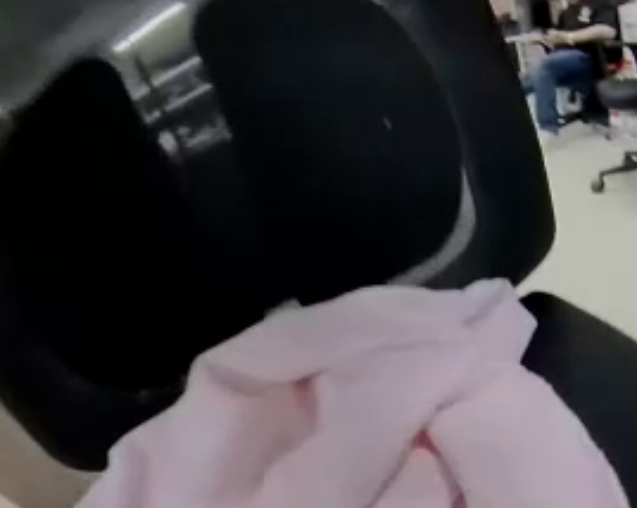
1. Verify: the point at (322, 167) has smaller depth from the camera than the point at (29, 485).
yes
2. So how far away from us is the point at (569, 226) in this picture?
1.262 meters
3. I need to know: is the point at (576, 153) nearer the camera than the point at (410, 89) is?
no
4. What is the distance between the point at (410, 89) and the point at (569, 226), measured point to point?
1.362 meters
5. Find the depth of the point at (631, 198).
1.285 meters
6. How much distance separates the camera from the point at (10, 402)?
0.216 meters
